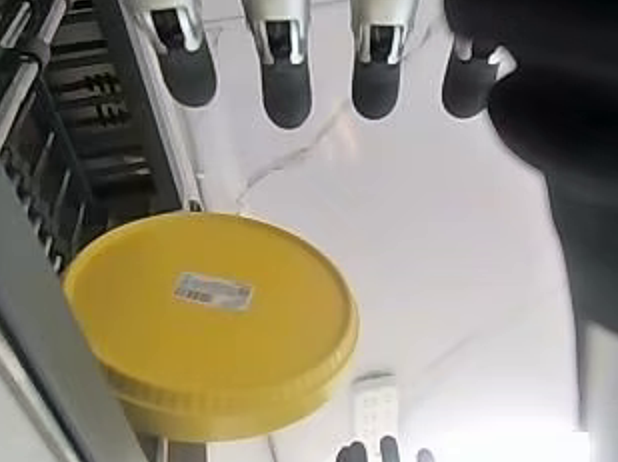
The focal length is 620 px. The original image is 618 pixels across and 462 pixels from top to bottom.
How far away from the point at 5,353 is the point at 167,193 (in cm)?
37.1

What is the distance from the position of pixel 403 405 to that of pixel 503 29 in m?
0.994

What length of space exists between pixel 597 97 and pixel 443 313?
86.1 cm

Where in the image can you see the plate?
(209,323)

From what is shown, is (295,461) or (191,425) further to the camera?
(295,461)

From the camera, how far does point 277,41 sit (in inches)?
5.98

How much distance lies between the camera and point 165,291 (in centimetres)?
39.9

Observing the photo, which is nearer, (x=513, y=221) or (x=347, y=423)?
(x=513, y=221)

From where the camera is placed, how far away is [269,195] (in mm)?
738

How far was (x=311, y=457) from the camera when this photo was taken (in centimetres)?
102.4

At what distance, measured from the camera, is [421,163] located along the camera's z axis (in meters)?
0.743

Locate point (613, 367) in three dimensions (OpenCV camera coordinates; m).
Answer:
(0.037, 0.016, 0.072)

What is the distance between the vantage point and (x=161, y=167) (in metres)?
0.513

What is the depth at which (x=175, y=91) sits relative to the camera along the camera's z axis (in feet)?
0.525

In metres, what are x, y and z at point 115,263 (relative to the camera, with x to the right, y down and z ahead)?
(-0.123, 0.020, 0.411)

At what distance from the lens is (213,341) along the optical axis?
367 mm

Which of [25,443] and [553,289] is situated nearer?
[25,443]

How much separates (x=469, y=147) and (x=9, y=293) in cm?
64.7
